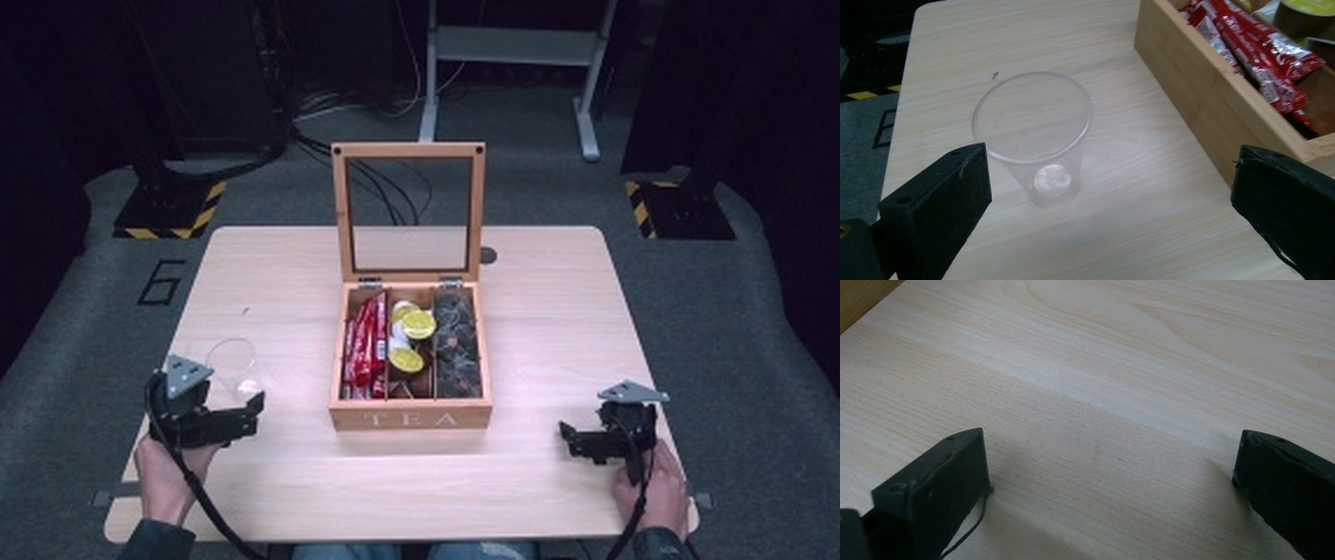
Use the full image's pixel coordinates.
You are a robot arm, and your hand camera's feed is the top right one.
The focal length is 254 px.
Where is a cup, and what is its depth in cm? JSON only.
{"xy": [1034, 134], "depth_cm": 19.2}
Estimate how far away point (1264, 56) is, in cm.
20.4
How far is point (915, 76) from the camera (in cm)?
31.4
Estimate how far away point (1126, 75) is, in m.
0.304
